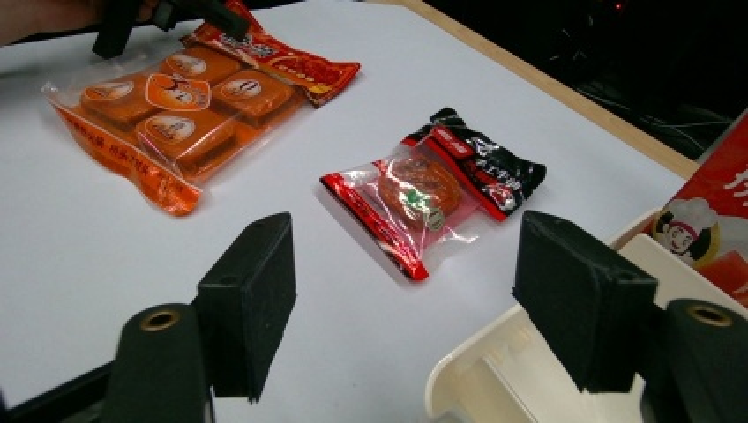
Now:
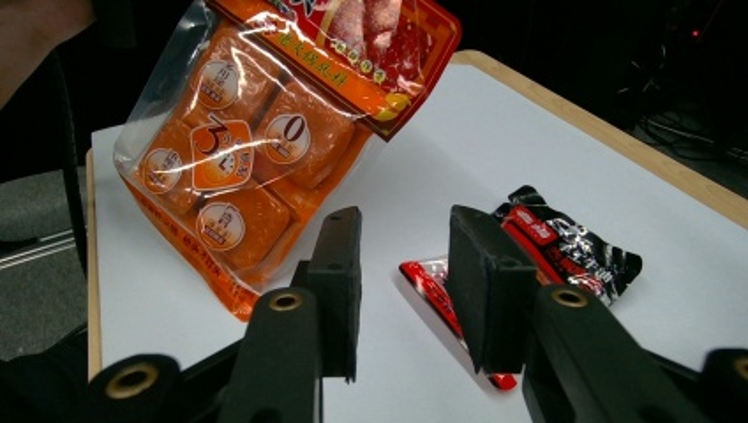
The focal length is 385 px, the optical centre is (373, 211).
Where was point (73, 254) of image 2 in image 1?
out of view
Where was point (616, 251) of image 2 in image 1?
[525, 163]
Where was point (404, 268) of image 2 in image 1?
[325, 179]
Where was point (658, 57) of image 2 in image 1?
[587, 27]
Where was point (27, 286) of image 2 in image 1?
out of view
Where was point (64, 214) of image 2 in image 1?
out of view
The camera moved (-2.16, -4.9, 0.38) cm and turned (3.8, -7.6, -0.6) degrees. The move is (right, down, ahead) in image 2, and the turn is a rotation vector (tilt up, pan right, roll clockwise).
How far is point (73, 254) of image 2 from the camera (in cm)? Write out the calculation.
Same point in image 1: out of view, so can't triangulate
Estimated depth ≈ 116.2 cm
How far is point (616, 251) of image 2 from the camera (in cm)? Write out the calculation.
Same point in image 1: (525, 163)
Lens distortion: small
Without the rotation = (525, 163) rotated by (-3.8, 7.6, 0.6) degrees = (587, 188)
Parallax in y = 188 - 251 = -63 px
Pixels from centre = 188 - 211 = -23 px
Depth = (focal length × move down - pixels from centre × move ahead) / parallax = (385 × (-4.9) - (-23) × 0.38) / (-63) = (-1886.5 - (-8.74)) / (-63) = -1877.76 / (-63) = 29.8 cm
